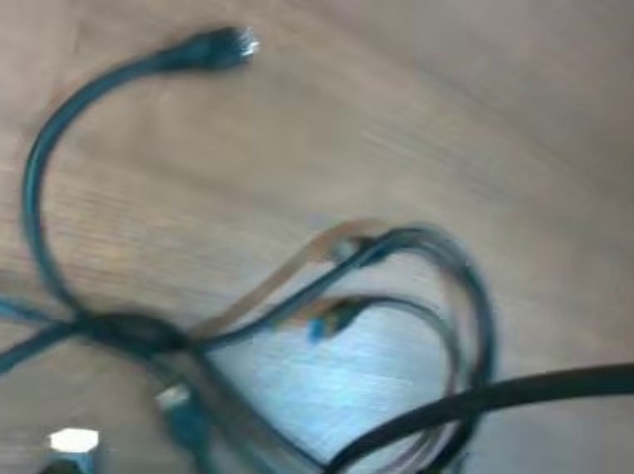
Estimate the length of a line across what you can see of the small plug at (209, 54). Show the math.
Actual size ~ 1.7 cm
Opposite edges: (203, 32), (213, 70)
Size in pixels = sqrt((213 - 203)**2 + (70 - 32)**2) = 39 px
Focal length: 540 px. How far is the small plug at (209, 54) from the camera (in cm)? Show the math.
Depth = focal length * actual size / size in pixels = 540 * 1.7 / 39 = 23.5 cm
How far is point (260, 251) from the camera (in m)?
0.248
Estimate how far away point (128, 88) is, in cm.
21.4
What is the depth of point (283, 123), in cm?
25.3
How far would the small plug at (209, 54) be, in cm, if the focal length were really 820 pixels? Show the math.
Depth = focal length * actual size / size in pixels = 820 * 1.7 / 39 = 35.7 cm
